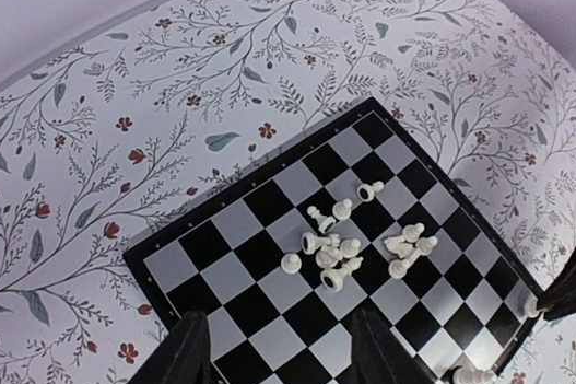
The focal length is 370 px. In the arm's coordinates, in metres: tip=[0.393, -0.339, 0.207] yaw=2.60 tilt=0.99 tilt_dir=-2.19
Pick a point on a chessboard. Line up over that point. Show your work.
Chessboard: pixel (279, 326)
Where the gripper would land: (253, 338)
Error right in the picture: about 0.019 m
Error up in the picture: about 0.009 m
Picture right, in the arm's axes = (cos(yaw), sin(yaw)) = (cos(2.60), sin(2.60)) = (-0.857, 0.516)
Picture up, in the arm's axes = (-sin(yaw), cos(yaw)) = (-0.516, -0.857)
Move = error right * picture right + error up * picture up = 0.019 * (-0.857, 0.516) + 0.009 * (-0.516, -0.857) = (-0.021, 0.002) m
Target = tip + move = (0.393, -0.339) + (-0.021, 0.002) = (0.372, -0.337) m
Distance to move = sqrt((-0.021)^2 + 0.002^2) = 0.021 m
Already lined up (within 0.02 m)? 0.021 >= 0.02, so no
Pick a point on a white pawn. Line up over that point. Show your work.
White pawn: pixel (332, 277)
Where the gripper would land: (253, 338)
Error right in the picture: about 0.056 m
Error up in the picture: about 0.044 m
Picture right, in the arm's axes = (cos(yaw), sin(yaw)) = (cos(2.60), sin(2.60)) = (-0.857, 0.516)
Picture up, in the arm's axes = (-sin(yaw), cos(yaw)) = (-0.516, -0.857)
Move = error right * picture right + error up * picture up = 0.056 * (-0.857, 0.516) + 0.044 * (-0.516, -0.857) = (-0.071, -0.009) m
Target = tip + move = (0.393, -0.339) + (-0.071, -0.009) = (0.322, -0.348) m
Distance to move = sqrt((-0.071)^2 + (-0.009)^2) = 0.072 m
Already lined up (within 0.02 m)? 0.072 >= 0.02, so no
